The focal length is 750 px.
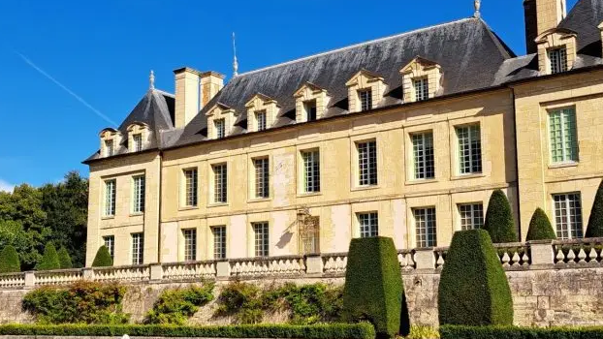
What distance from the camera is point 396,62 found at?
96.4 feet

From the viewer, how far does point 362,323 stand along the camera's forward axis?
17262 mm

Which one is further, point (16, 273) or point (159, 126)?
point (159, 126)

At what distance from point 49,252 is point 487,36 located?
1998cm

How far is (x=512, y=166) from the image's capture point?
2431 centimetres

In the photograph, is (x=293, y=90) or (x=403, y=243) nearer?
(x=403, y=243)

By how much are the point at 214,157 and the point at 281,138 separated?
3.52 meters

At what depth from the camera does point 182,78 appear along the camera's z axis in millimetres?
35623

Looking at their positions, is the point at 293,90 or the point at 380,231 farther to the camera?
the point at 293,90

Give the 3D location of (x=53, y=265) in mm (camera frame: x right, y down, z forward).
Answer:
(-10395, 4054, 31382)

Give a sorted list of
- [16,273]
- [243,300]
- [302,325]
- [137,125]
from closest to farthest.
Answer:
[302,325] < [243,300] < [16,273] < [137,125]

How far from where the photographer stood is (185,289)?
24.4 metres

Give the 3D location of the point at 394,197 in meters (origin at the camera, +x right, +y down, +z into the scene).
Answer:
(3.29, 0.99, 26.55)

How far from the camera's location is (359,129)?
27.9 m

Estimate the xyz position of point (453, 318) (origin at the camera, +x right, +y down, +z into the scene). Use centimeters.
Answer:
(347, 340, 1692)

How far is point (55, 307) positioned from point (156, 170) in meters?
8.37

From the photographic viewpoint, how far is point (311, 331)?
17.5 metres

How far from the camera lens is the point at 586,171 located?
2277 centimetres

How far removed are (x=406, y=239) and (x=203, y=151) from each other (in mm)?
10470

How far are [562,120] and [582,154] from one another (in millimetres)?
1385

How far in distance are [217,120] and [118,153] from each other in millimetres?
5645

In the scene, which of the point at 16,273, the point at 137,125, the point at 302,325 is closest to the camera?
the point at 302,325

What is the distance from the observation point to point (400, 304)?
62.0 feet
